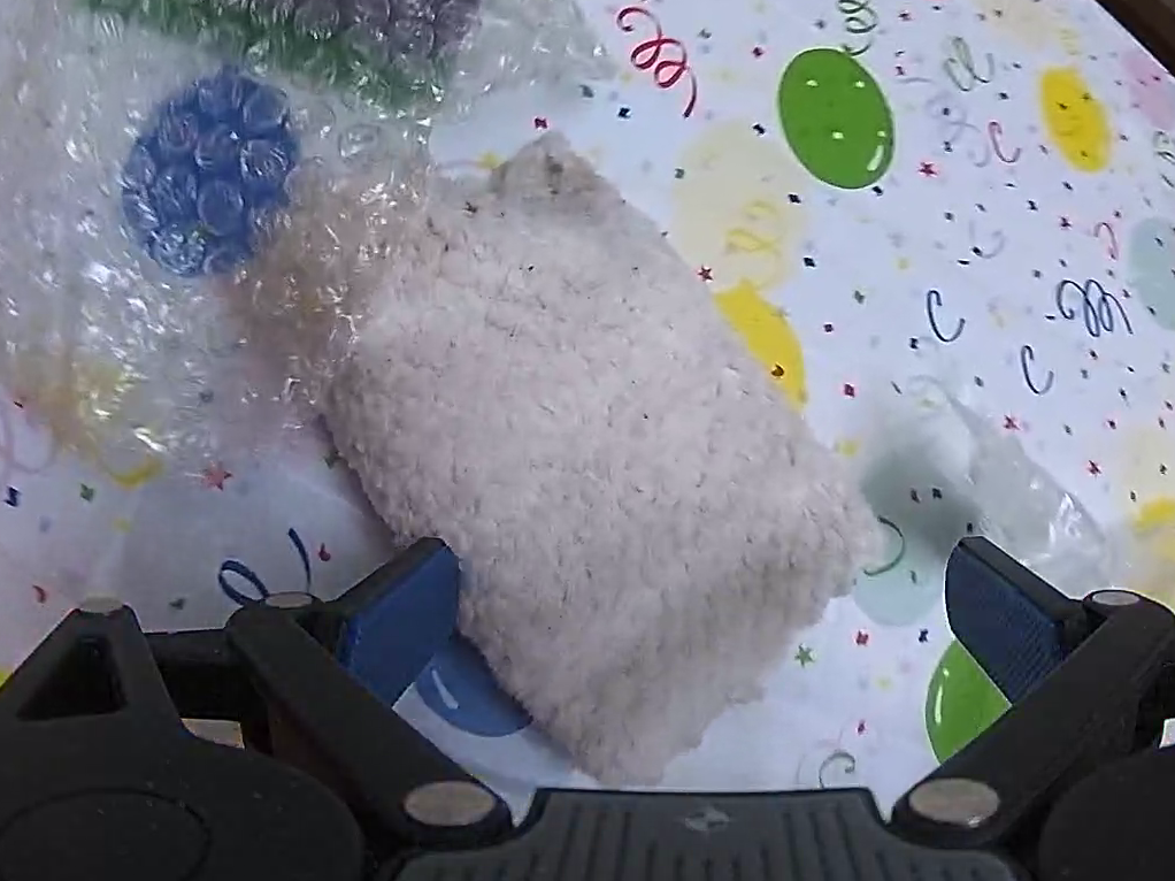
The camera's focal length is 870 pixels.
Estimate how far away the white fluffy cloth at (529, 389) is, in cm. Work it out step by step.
Real span ≈ 12.5 cm
Edges: (405, 229), (758, 686)
Span in pixels = √((758 − 405)² + (686 − 229)²) = 577 px
Depth = focal length × real span ÷ span in pixels = 870 × 12.5 ÷ 577 = 18.8 cm
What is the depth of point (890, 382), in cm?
24.2
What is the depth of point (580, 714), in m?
0.158
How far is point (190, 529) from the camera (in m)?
0.156
